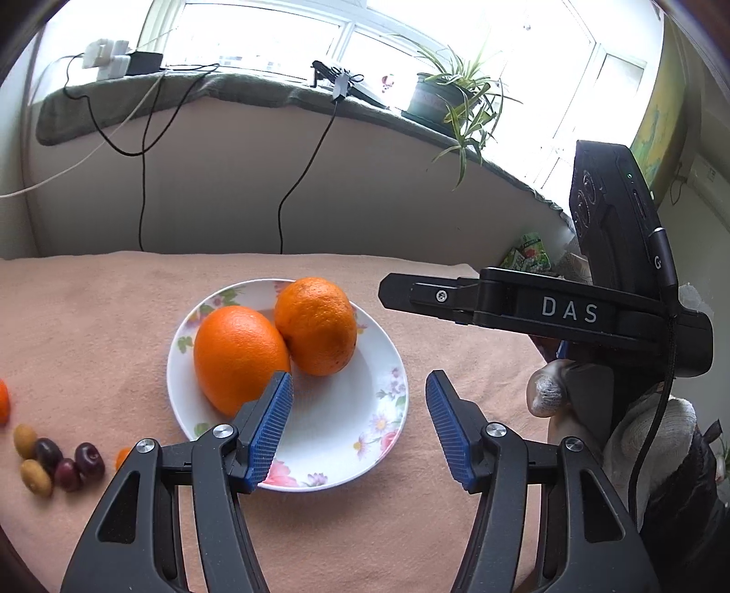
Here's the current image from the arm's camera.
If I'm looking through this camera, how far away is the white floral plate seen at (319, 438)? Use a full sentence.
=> The depth of the white floral plate seen at (319, 438) is 0.181 metres.
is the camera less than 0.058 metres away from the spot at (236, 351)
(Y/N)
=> N
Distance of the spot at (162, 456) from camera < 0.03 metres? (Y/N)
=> N
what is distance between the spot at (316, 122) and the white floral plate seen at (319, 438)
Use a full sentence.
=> Between the spot at (316, 122) and the white floral plate seen at (319, 438), the distance is 0.395 metres.
